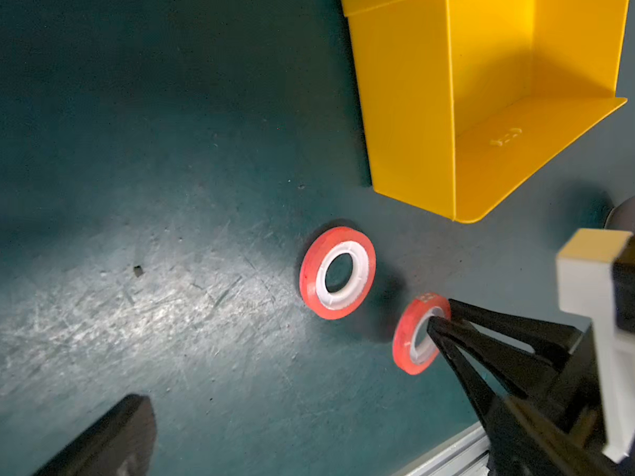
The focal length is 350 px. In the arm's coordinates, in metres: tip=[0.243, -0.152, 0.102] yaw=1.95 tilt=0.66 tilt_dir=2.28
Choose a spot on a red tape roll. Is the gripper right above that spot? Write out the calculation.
Red tape roll: at (414, 356)
Going straight down, the gripper lands at: (210, 290)
Gap right in the image: about 0.122 m
Gap up in the image: about -0.072 m
Image right, in the arm's axes = (cos(yaw), sin(yaw)) = (cos(1.95), sin(1.95)) = (-0.370, 0.929)
Image up, in the arm's axes = (-sin(yaw), cos(yaw)) = (-0.929, -0.370)
Move = gap right * image right + gap up * image up = 0.122 * (-0.370, 0.929) + (-0.072) * (-0.929, -0.370) = (0.022, 0.140) m
Target = tip + move = (0.243, -0.152) + (0.022, 0.140) = (0.265, -0.012) m
Distance to move = sqrt(0.022^2 + 0.140^2) = 0.142 m
Lined up (within 0.02 m)? 0.142 >= 0.02, so no
